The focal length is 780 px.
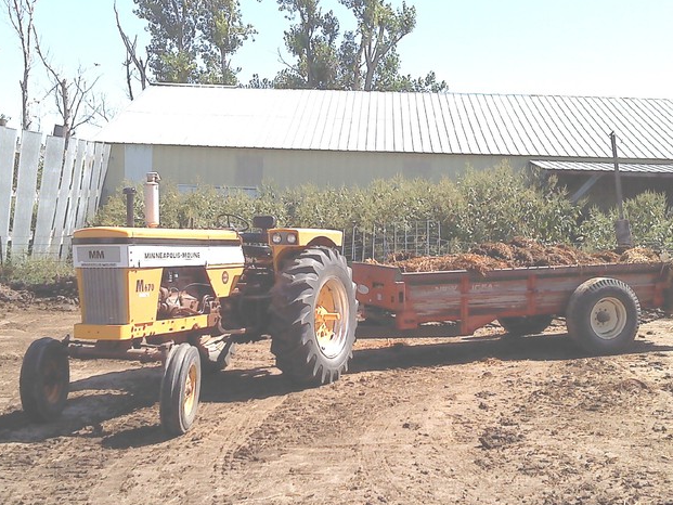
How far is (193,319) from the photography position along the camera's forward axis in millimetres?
6533

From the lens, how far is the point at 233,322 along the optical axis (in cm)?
729

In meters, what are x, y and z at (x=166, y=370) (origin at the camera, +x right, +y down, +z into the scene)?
(-1.23, 0.85, 5.59)

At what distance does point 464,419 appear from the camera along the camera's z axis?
618cm

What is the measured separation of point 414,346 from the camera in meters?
9.88

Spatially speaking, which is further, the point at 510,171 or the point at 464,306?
the point at 510,171

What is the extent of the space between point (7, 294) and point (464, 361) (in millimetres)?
8393

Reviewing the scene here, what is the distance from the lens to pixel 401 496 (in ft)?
14.6

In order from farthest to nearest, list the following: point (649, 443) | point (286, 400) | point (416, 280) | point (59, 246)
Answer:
point (59, 246)
point (416, 280)
point (286, 400)
point (649, 443)

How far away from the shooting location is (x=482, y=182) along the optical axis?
16878mm

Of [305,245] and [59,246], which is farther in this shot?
[59,246]

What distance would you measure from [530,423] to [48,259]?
11.8 m

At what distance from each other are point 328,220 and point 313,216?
0.41m

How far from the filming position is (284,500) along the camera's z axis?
4428 mm

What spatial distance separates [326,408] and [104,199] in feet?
48.7

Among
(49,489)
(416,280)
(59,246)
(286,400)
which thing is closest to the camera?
(49,489)

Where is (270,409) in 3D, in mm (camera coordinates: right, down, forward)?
(-563, 1333, 6585)

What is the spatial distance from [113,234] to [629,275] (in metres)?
6.39

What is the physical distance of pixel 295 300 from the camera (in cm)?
694

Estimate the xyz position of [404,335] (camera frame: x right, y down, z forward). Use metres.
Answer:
(0.75, 0.91, 8.49)

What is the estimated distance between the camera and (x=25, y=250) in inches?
599

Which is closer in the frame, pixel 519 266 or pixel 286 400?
pixel 286 400

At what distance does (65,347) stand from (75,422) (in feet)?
1.98
